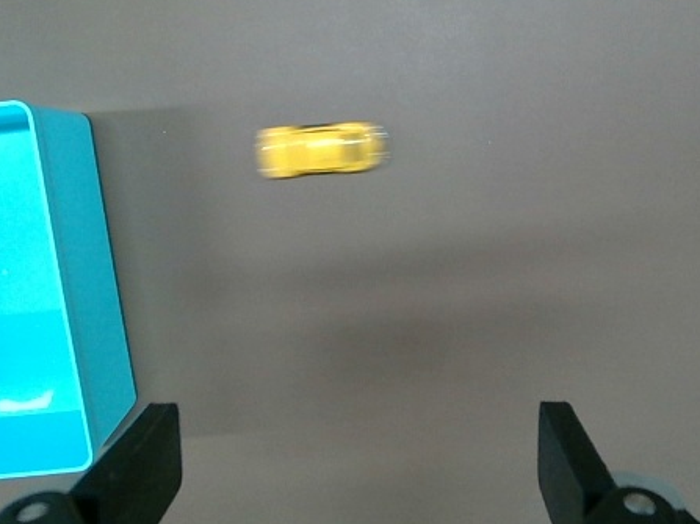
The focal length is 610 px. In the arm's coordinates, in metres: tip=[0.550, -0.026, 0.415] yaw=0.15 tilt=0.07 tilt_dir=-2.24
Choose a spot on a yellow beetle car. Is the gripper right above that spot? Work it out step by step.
Yellow beetle car: at (343, 146)
Going straight down, the gripper lands at: (413, 186)
Gap right in the picture ≈ -0.066 m
Gap up in the picture ≈ 0.040 m
Picture right, in the arm's axes = (cos(yaw), sin(yaw)) = (cos(0.15), sin(0.15)) = (0.989, 0.149)
Picture up, in the arm's axes = (-sin(yaw), cos(yaw)) = (-0.149, 0.989)
Move = gap right · picture right + gap up · picture up = -0.066 · (0.989, 0.149) + 0.040 · (-0.149, 0.989) = (-0.071, 0.030) m
New position = tip + move = (0.550, -0.026) + (-0.071, 0.030) = (0.479, 0.004) m
Length of the move = √((-0.071)² + 0.030²) = 0.077 m
Lined up (within 0.02 m)? 0.077 ≥ 0.02, so no
